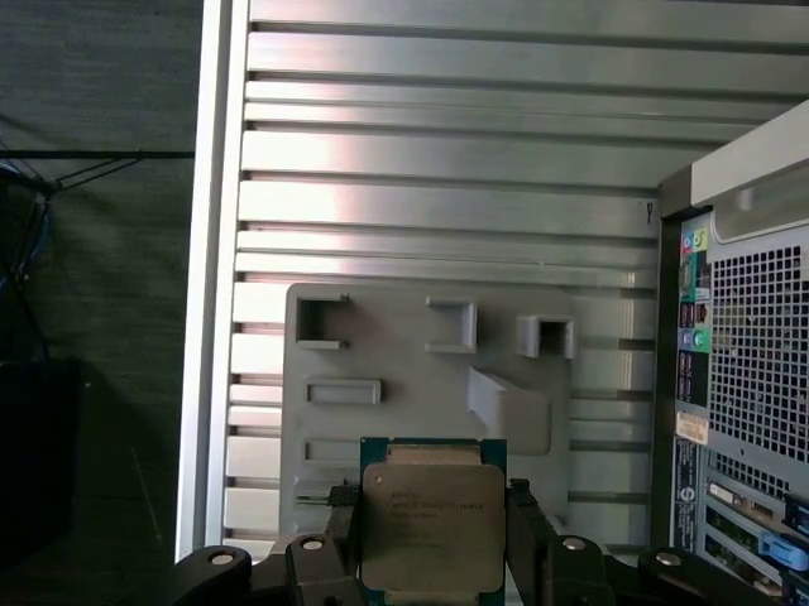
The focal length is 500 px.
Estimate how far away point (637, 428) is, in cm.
38.7
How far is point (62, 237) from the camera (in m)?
1.258
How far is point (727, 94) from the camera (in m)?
0.393
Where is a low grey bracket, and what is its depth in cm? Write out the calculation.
Position in the image: (540, 335)
Edge pixels: (517, 335), (575, 337)
Size in the image = √((575 - 517)² + (337 - 335)²) = 58 px
Real size ≈ 4.3 cm
Distance = focal length · real size / size in the image = 500 · 4.3 / 58 = 37.1 cm
